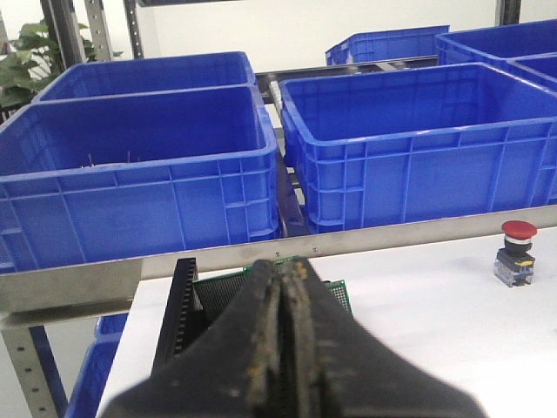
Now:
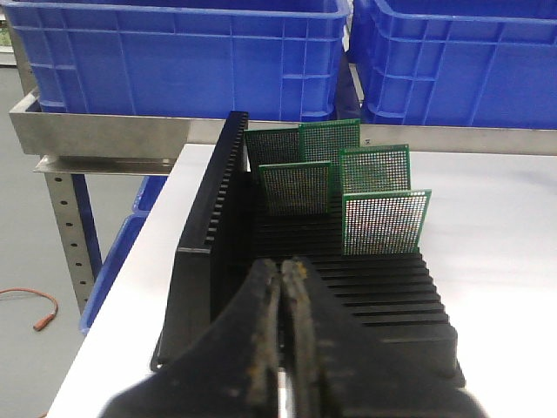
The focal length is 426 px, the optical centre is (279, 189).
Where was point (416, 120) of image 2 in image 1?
[355, 224]
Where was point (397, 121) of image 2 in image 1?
[338, 227]
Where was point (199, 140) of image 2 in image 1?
[153, 275]
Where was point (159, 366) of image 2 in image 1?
out of view
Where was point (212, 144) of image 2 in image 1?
[167, 276]
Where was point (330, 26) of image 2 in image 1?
[261, 159]
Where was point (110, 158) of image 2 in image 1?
[64, 304]
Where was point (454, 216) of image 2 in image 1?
[402, 324]
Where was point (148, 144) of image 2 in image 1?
[102, 287]
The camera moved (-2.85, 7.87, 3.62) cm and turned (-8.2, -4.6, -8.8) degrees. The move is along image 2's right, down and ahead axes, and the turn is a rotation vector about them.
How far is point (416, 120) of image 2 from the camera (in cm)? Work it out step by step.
In image 1: (355, 224)
Lens distortion: small
With the camera's turn undone = (355, 224) rotated by (8.2, 4.6, 8.8) degrees = (389, 177)
Parallax in y = 177 - 120 = 57 px
Pixels from centre = 177 - 189 = -12 px
Depth = (focal length * move down - pixels from centre * move ahead) / parallax = (426 * 7.87 - (-12) * 3.62) / 57 = (3352.62 - (-43.44)) / 57 = 3396.06 / 57 = 59.6 cm
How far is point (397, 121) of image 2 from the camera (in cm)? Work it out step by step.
In image 1: (338, 227)
Lens distortion: small
With the camera's turn undone = (338, 227) rotated by (8.2, 4.6, 8.8) degrees = (371, 178)
Parallax in y = 178 - 121 = 57 px
Pixels from centre = 178 - 189 = -11 px
Depth = (focal length * move down - pixels from centre * move ahead) / parallax = (426 * 7.87 - (-11) * 3.62) / 57 = (3352.62 - (-39.82)) / 57 = 3392.44 / 57 = 59.5 cm
